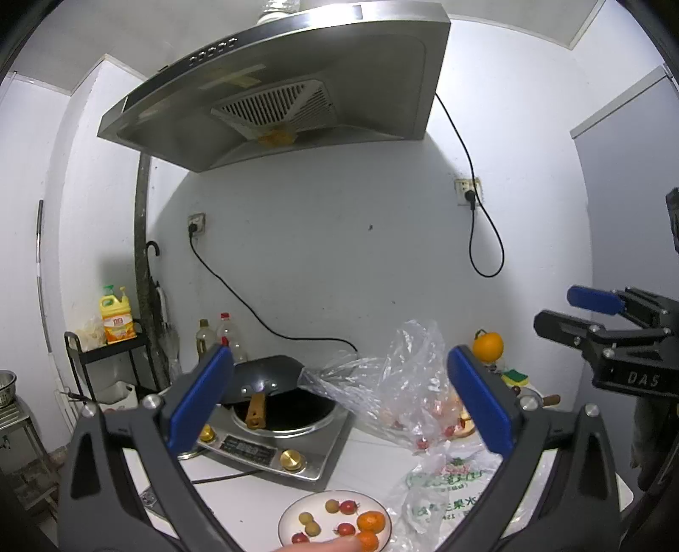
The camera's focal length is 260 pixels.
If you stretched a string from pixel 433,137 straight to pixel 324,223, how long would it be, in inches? It's about 18.7 in.
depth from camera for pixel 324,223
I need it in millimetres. It's about 826 mm away.
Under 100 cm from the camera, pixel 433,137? yes
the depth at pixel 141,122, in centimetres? About 45.0 cm.
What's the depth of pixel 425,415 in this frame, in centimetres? Close to 48.9 cm.
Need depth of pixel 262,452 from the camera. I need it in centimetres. It's 41.3 cm away.
